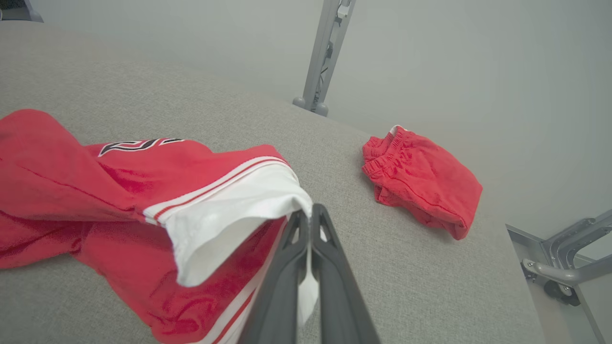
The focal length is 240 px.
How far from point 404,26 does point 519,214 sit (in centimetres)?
71.0

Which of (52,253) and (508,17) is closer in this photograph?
(52,253)

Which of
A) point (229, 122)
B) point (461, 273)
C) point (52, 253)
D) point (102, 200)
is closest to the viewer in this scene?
point (102, 200)

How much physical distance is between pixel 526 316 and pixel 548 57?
57.2cm

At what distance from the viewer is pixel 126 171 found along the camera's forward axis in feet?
0.534

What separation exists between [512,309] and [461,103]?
0.533 m

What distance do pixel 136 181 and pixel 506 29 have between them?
0.720m

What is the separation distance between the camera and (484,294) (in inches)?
10.14

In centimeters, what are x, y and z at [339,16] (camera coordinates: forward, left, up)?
(55.8, -8.0, 42.0)

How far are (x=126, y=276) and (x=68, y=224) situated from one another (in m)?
0.077

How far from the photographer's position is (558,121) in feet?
1.839

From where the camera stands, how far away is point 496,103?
0.581 meters

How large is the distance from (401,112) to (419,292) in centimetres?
56.1

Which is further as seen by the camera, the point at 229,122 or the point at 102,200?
the point at 229,122

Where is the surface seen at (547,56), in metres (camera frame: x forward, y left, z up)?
(0.488, -0.532, 0.295)

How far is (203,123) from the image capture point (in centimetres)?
32.4

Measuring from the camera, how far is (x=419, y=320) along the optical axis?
22.2cm

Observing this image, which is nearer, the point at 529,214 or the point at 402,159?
the point at 402,159

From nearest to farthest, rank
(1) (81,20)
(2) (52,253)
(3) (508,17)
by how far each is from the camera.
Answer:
(2) (52,253) → (3) (508,17) → (1) (81,20)

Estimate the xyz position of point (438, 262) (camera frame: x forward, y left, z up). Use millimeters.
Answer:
(270, -153, -84)

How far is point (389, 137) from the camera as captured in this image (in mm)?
369

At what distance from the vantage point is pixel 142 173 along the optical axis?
0.527 feet

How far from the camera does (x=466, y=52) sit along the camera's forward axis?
0.531 meters
